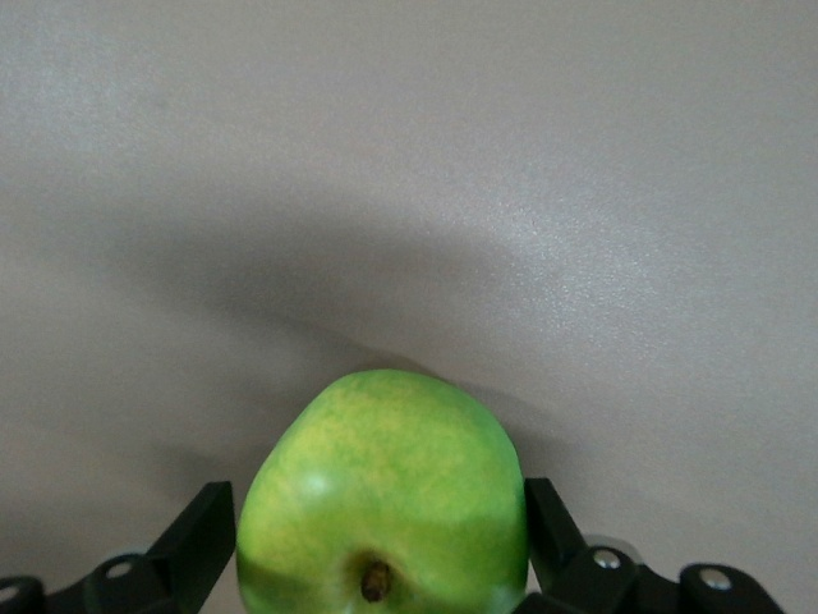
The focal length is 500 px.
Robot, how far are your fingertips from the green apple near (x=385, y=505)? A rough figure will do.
0.05 meters

